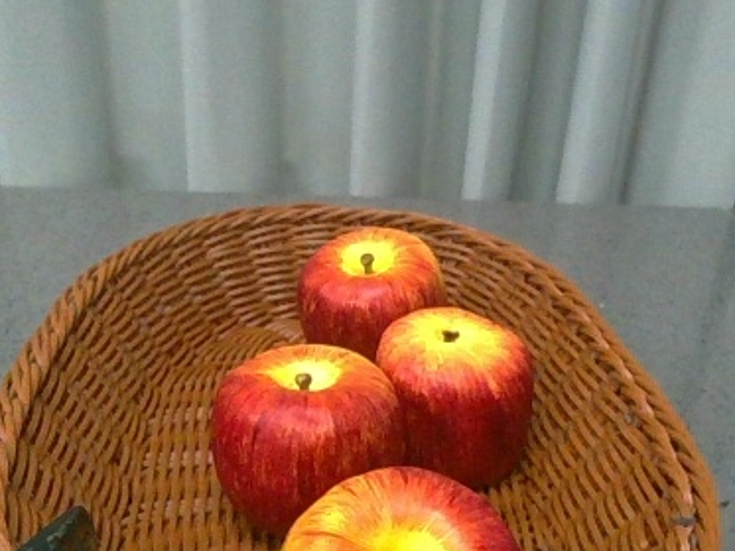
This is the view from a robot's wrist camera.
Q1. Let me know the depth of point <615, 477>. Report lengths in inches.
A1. 10.8 inches

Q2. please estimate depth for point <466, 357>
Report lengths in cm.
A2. 30.3 centimetres

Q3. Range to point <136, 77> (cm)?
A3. 68.5 centimetres

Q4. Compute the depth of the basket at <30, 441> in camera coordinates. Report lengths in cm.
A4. 26.2 centimetres

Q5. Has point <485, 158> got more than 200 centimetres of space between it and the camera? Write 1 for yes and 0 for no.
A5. 0

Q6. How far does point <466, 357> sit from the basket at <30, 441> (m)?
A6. 0.161 metres

